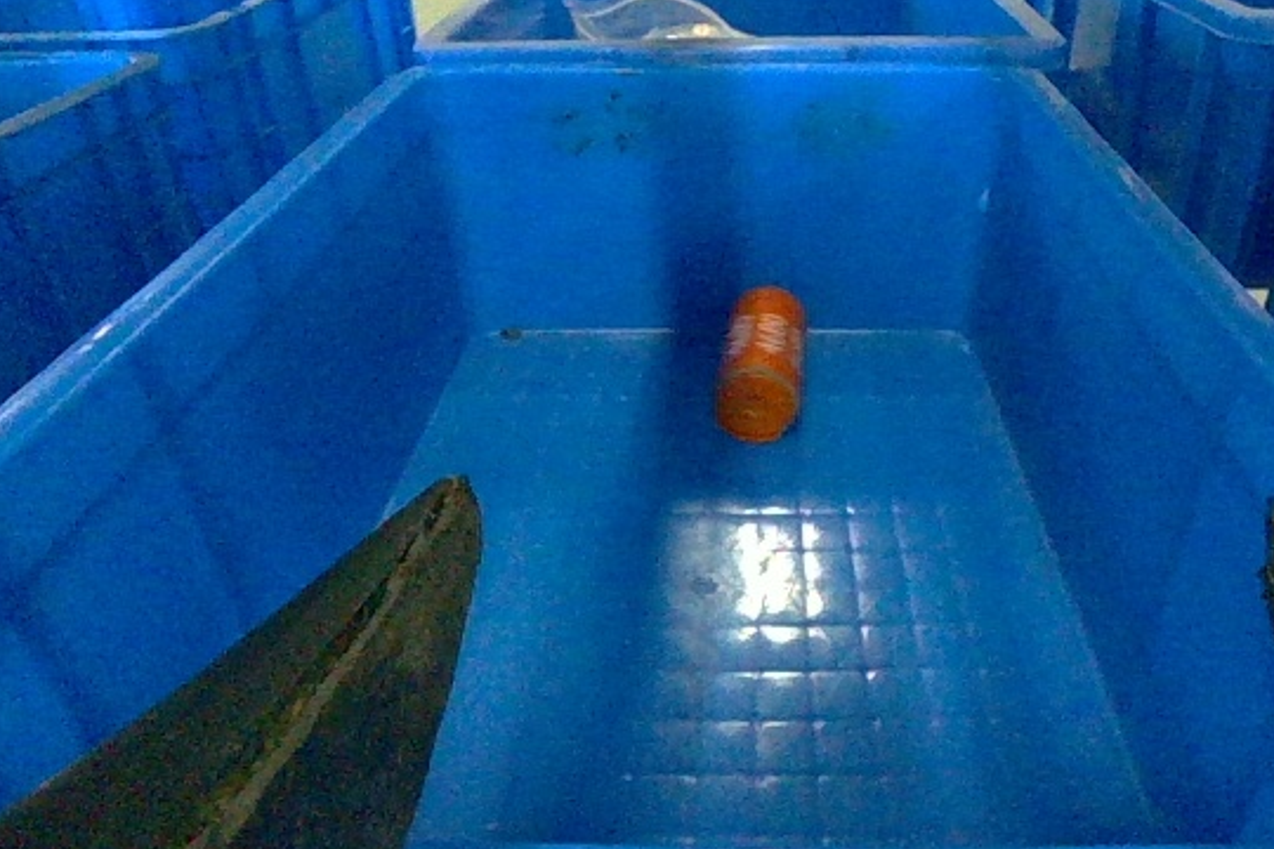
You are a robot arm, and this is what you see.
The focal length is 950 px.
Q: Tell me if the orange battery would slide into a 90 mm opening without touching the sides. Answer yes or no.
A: yes
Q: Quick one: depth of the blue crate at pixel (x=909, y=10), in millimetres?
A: around 862 mm
